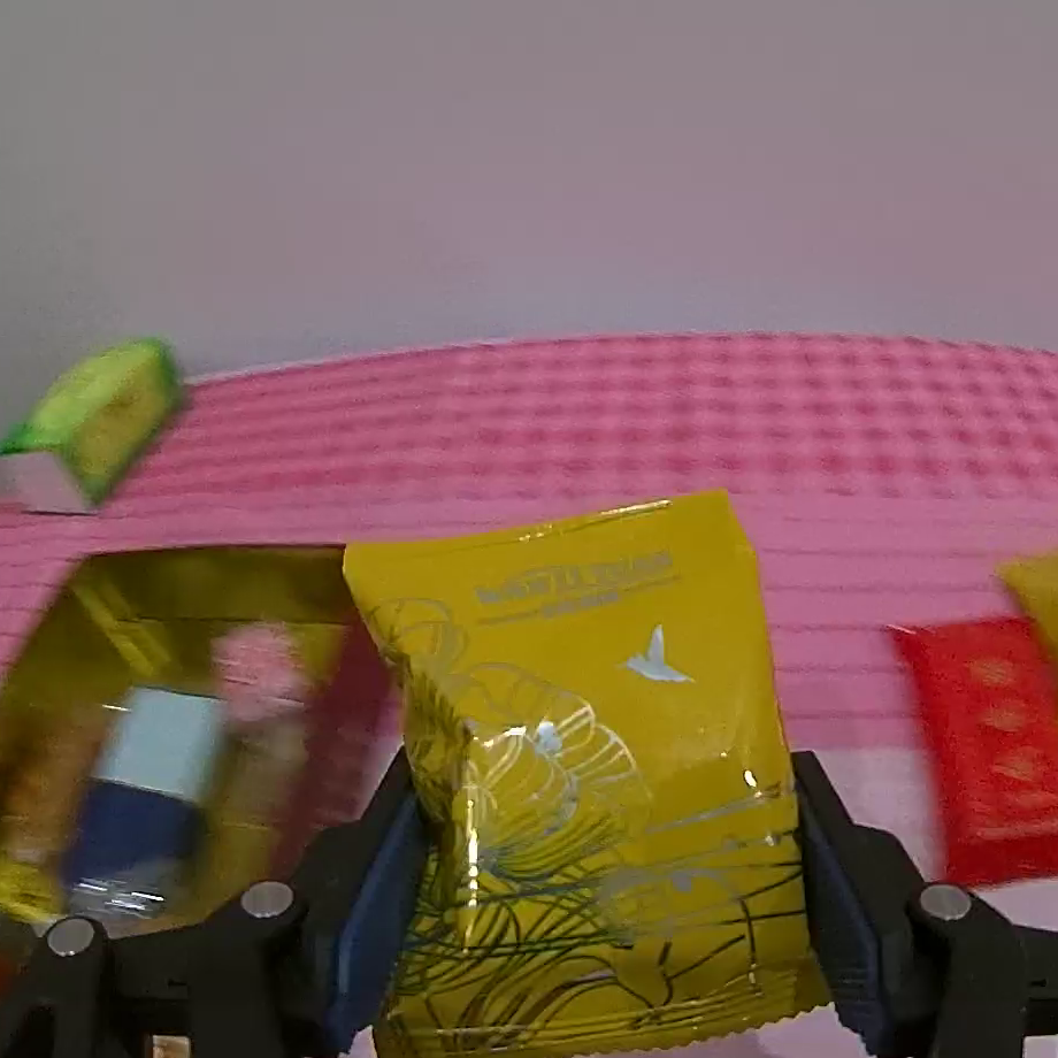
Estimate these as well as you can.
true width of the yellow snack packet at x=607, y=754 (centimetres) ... 5
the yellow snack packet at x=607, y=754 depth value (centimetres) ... 10
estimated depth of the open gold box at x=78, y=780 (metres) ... 0.22
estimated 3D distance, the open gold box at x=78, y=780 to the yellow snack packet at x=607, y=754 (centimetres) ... 26
